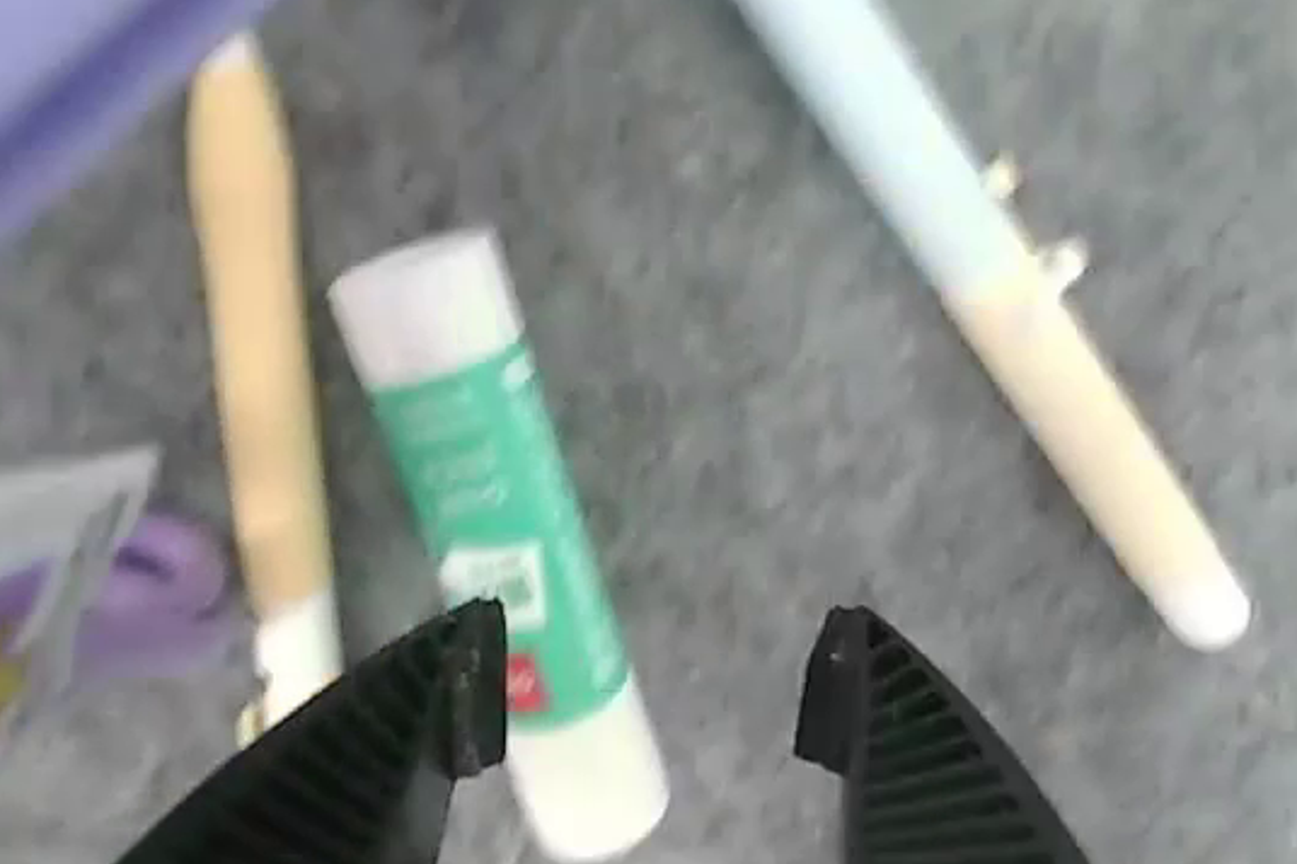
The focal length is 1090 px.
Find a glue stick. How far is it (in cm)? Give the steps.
Location: (487, 519)
Endpoints: (405, 245), (609, 856)
Size in pixels = √((609 - 405)² + (856 - 245)²) = 644 px
Actual size ≈ 9.0 cm
Distance from the camera = focal length · actual size / size in pixels = 1090 · 9.0 / 644 = 15.2 cm
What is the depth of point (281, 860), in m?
0.09
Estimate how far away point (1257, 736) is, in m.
0.18
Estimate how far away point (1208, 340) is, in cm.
15.9
